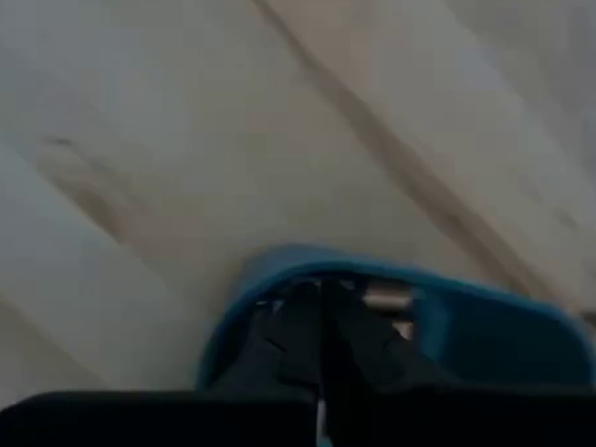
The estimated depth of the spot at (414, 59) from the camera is 15 centimetres.
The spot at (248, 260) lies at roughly 15 centimetres from the camera.
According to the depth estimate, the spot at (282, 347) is 7 centimetres from the camera.
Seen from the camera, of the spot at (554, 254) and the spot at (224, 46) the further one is the spot at (554, 254).
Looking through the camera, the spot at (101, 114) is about 14 centimetres away.
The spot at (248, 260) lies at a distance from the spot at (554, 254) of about 12 centimetres.
